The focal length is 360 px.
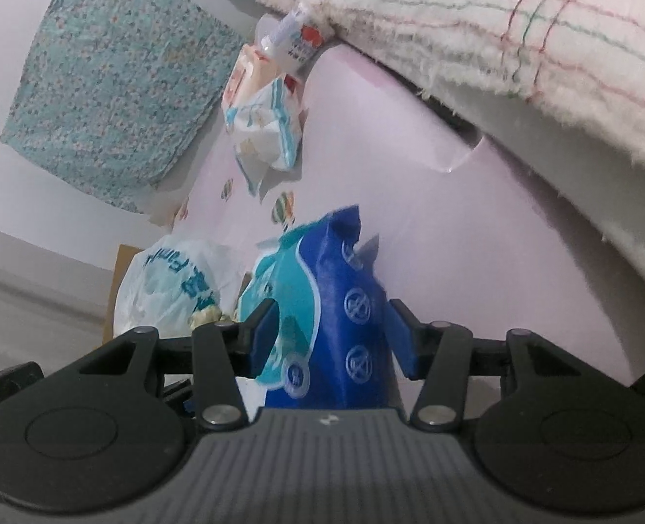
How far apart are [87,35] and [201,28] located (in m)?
0.632

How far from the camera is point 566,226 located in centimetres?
12.5

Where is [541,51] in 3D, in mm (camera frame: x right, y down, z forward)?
(75, -70, 93)

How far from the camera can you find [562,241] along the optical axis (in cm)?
12.6

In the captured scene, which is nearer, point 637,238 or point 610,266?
point 637,238

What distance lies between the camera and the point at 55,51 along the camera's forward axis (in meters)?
1.300

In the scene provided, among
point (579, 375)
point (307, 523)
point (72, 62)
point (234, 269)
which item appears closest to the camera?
point (307, 523)

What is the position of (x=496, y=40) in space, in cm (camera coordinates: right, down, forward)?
(6.9, -8.5, 11.2)

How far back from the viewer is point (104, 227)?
1805mm

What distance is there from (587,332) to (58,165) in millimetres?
2363

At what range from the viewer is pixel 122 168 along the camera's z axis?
6.010ft

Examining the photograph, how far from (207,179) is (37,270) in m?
1.507

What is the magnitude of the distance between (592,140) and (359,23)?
21.5cm

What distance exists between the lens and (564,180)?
109 millimetres

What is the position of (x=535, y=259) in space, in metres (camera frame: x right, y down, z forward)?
(0.089, 0.001, 0.135)

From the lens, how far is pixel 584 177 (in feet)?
0.315

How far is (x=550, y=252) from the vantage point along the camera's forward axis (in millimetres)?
130

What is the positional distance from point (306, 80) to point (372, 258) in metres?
0.223

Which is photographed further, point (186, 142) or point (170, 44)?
point (186, 142)

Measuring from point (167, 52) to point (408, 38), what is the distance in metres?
1.841

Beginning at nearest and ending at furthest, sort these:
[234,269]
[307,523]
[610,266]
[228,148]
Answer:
[307,523] → [610,266] → [234,269] → [228,148]

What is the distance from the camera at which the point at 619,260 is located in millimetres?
105

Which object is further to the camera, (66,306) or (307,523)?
(66,306)
